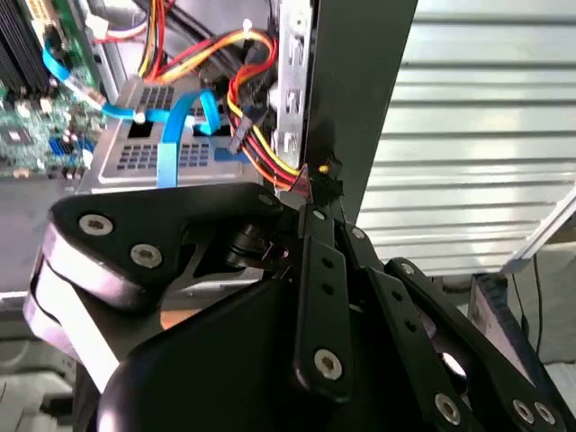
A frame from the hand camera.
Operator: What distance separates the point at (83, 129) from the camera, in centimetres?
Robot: 32.5 centimetres.
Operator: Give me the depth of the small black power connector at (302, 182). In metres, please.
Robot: 0.167 metres.
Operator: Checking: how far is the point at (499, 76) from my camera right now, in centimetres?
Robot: 35.0 centimetres.
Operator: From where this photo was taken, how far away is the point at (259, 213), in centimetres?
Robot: 11.5 centimetres.
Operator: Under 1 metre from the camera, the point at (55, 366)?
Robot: No.
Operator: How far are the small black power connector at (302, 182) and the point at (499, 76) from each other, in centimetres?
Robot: 29.9 centimetres.
